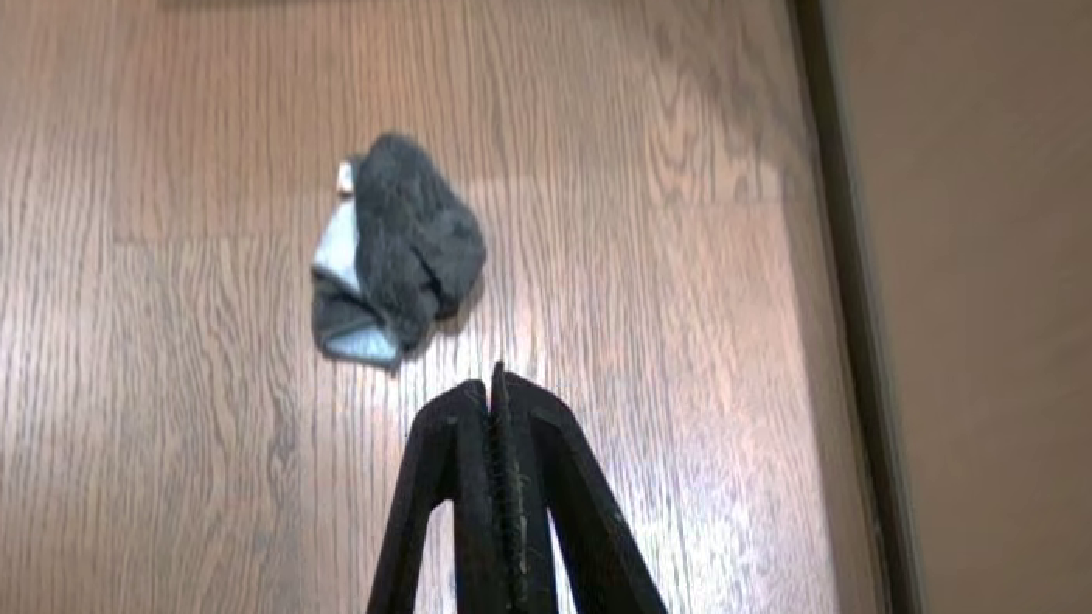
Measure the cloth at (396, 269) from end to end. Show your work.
Actual size ~ 14.6 cm
Edge pixels: (369, 366), (429, 155)
Size in the image = sqrt((429 - 369)**2 + (366 - 155)**2) = 219 px
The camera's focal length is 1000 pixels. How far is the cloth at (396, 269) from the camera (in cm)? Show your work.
Distance = focal length * actual size / size in the image = 1000 * 14.6 / 219 = 66.7 cm
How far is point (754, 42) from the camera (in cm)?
73.7
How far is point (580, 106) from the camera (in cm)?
72.7
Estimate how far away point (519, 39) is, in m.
0.740
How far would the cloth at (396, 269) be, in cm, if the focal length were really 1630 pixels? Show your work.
Distance = focal length * actual size / size in the image = 1630 * 14.6 / 219 = 108.7 cm
